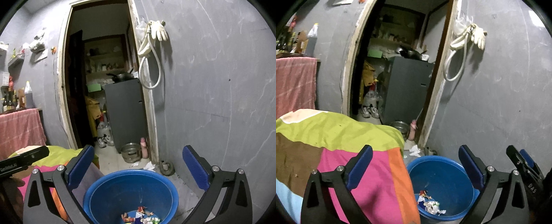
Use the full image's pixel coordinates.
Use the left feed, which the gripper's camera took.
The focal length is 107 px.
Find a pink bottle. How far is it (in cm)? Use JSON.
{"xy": [143, 148], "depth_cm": 107.2}
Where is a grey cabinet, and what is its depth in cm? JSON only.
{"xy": [128, 113], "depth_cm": 119.8}
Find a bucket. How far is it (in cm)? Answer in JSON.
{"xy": [131, 191], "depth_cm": 35.7}
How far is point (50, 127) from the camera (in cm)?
68.2
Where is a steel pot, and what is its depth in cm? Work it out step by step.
Pixel: (130, 152)
Endpoints: (120, 153), (141, 152)
Size in the image = √((141 - 120)² + (153 - 152)²) = 21 px
Real size ≈ 21.3 cm
Distance = focal length × real size / size in the image = 107 × 21.3 / 21 = 108.5 cm
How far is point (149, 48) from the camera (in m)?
0.650
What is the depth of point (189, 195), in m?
0.513
